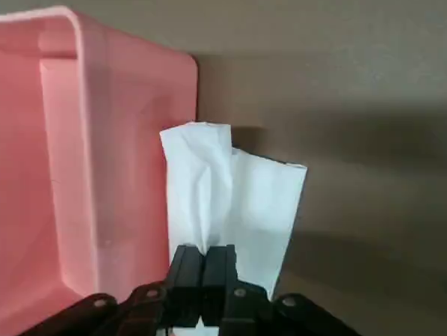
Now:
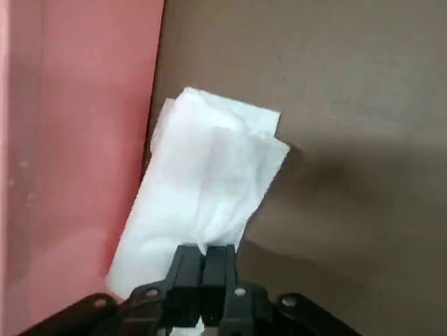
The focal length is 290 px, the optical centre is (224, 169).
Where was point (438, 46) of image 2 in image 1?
[446, 112]
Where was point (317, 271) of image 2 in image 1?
[348, 304]
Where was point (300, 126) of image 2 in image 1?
[323, 181]
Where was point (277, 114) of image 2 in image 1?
[302, 171]
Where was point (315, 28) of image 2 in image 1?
[329, 96]
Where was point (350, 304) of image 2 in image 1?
[381, 334]
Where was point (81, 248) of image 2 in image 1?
hidden
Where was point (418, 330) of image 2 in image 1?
out of view
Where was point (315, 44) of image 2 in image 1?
[331, 110]
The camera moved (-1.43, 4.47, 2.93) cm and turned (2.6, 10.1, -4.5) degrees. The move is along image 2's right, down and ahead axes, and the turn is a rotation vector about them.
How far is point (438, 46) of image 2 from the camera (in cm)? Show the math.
Match in image 1: (446, 112)
Lens distortion: small
With the camera's turn undone = (446, 112) rotated by (-2.6, -10.1, 4.5) degrees = (376, 145)
Shift in y = 145 - 46 = 99 px
Pixels from centre = 145 - 169 = -24 px
Depth = (focal length × move down - pixels from centre × move ahead) / shift = (290 × 4.47 - (-24) × 2.93) / 99 = (1296.3 - (-70.32)) / 99 = 1366.62 / 99 = 13.8 cm
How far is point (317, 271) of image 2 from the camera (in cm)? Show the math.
Match in image 1: (348, 304)
Lens distortion: small
With the camera's turn undone = (348, 304) rotated by (-2.6, -10.1, 4.5) degrees = (282, 320)
Shift in y = 320 - 271 = 49 px
Pixels from centre = 320 - 169 = 151 px
Depth = (focal length × move down - pixels from centre × move ahead) / shift = (290 × 4.47 - 151 × 2.93) / 49 = (1296.3 - 442.43) / 49 = 853.87 / 49 = 17.4 cm
